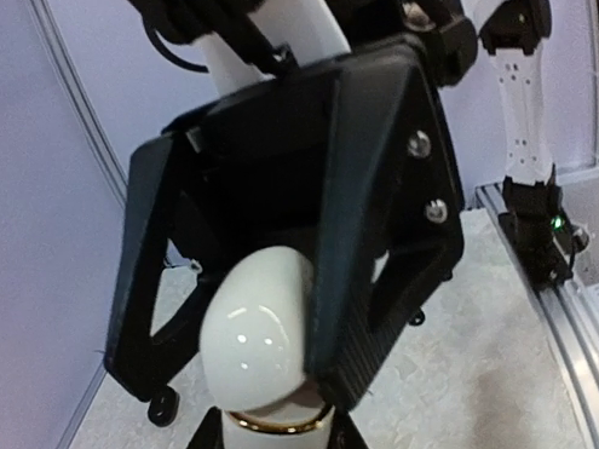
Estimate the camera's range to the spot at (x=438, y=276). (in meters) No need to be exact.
0.11 m.

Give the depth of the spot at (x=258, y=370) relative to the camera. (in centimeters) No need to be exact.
6 cm.

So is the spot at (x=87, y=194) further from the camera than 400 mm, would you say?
Yes.

